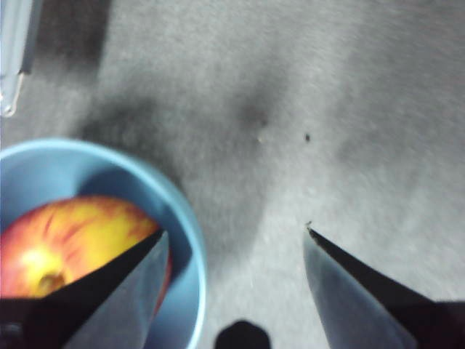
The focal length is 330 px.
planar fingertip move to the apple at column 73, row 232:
2.6 inches to the left, then 0.1 inches up
